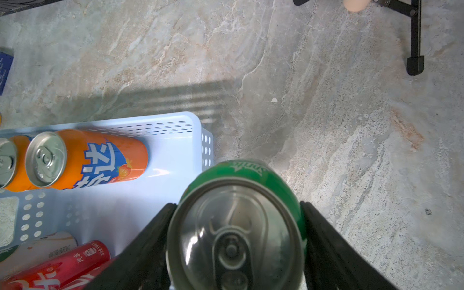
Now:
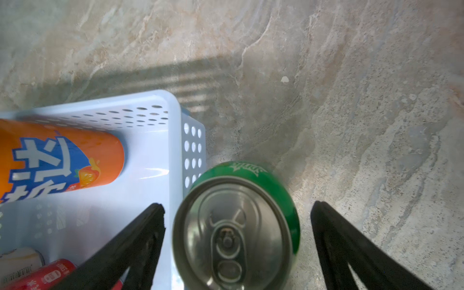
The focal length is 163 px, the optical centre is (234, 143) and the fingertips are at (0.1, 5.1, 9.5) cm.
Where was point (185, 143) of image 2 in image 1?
[202, 148]
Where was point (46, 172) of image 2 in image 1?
[101, 167]
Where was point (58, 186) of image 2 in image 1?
[105, 178]
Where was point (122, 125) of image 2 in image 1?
[149, 133]
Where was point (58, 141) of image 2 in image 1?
[108, 145]
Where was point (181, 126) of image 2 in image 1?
[200, 138]
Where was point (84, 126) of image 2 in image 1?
[121, 133]
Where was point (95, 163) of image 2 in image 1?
[129, 162]
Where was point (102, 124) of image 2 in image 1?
[135, 132]
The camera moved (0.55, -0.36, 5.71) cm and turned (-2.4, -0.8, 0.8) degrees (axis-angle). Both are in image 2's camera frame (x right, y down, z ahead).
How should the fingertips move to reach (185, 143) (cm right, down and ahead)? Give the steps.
Same point in image 1: (202, 148)
Lens distortion: small
With the camera's turn undone = (202, 148) rotated by (2.4, 0.8, -0.8) degrees = (204, 142)
Parallax in x = 204 − 185 = 19 px
Pixels from centre = 204 − 234 = -30 px
Depth = (focal length × move right − pixels from centre × move ahead) ÷ parallax = (163 × 0.55 − (-30) × 5.71) ÷ 19 = (89.65 − (-171.3)) ÷ 19 = 260.95 ÷ 19 = 13.7 cm
Right of the camera = (x − centre x) × depth ÷ focal length = (185 − 234) × 13.7 ÷ 163 = -4.1 cm
Down from the camera = (y − centre y) × depth ÷ focal length = (143 − 143) × 13.7 ÷ 163 = 0.0 cm
From the fingertips = (right, down, depth) − fingertips = (-4.1, 0.0, 13.7) − (0.1, 5.1, 9.5) = (-4.2, -5.1, 4.2) cm
Would closing now pinch that exact spot? no
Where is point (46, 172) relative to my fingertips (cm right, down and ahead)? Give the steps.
Same point in image 1: (101, 167)
Lens distortion: small
With the camera's turn undone = (101, 167) rotated by (2.4, 0.8, -0.8) degrees = (106, 162)
Parallax in x = 106 − 46 = 60 px
Pixels from centre = 106 − 234 = -128 px
Depth = (focal length × move right − pixels from centre × move ahead) ÷ parallax = (163 × 0.55 − (-128) × 5.71) ÷ 60 = (89.65 − (-730.88)) ÷ 60 = 820.53 ÷ 60 = 13.7 cm
Right of the camera ≈ -15.9 cm
Down from the camera ≈ 2.3 cm
From the fingertips = (right, down, depth) − fingertips = (-15.9, 2.3, 13.7) − (0.1, 5.1, 9.5) = (-16.0, -2.8, 4.2) cm
Would closing now pinch that exact spot? no
